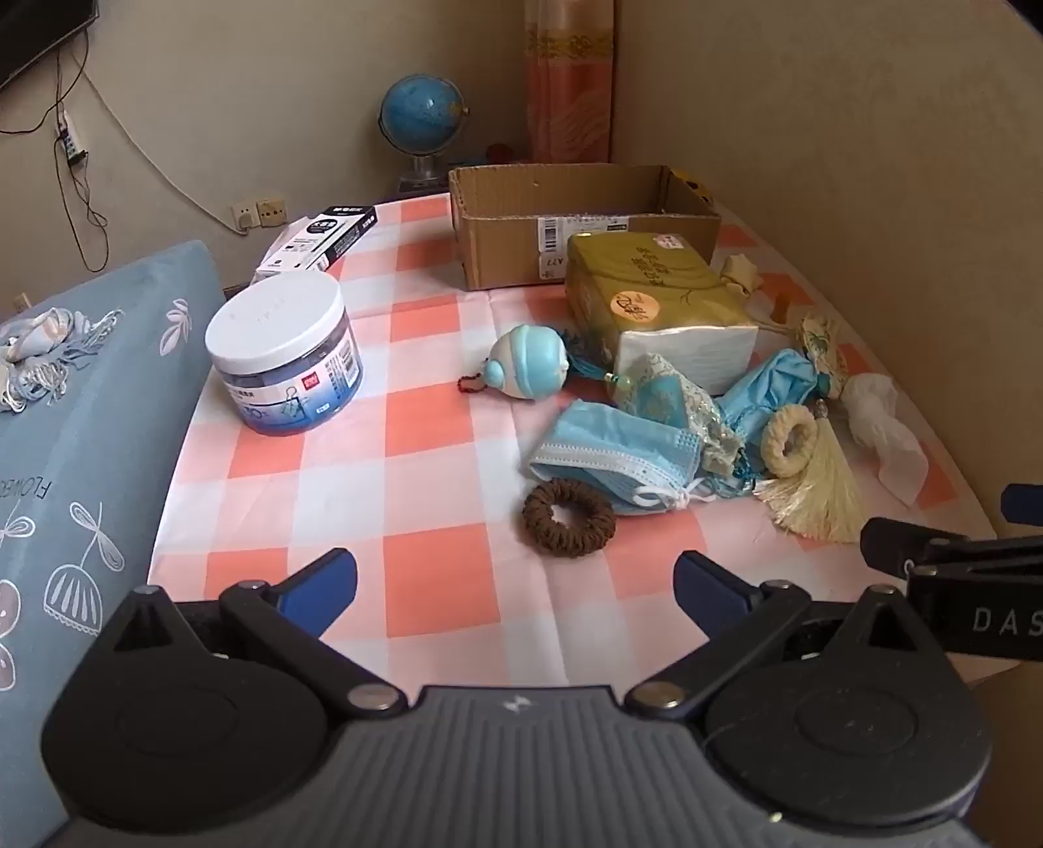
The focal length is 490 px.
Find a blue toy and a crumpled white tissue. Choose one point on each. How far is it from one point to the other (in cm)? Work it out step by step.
Blue toy: at (528, 372), depth ≈ 28.6 cm
Crumpled white tissue: at (879, 417), depth ≈ 25.2 cm
Gap in the image plane ≈ 23.1 cm
Depth gap = 28.6 - 25.2 = 3.4 cm
Distance = sqrt(gap in the image plane^2 + depth gap^2) = sqrt(23.1^2 + 3.4^2) = 23.3 cm
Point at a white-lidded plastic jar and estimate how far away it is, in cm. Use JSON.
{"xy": [286, 352], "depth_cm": 25.9}
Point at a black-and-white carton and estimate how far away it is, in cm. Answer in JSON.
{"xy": [320, 244], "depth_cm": 44.3}
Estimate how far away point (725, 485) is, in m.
0.257
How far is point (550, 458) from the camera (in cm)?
25.8
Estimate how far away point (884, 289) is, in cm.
32.6
